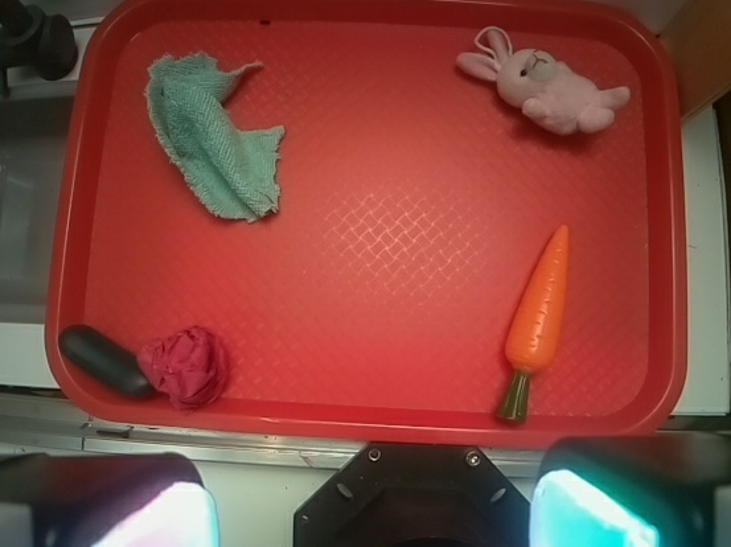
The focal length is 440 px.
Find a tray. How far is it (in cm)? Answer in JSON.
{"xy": [357, 418], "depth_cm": 27.2}
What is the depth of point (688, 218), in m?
0.295
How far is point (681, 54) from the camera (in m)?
0.274
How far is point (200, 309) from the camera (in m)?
0.292
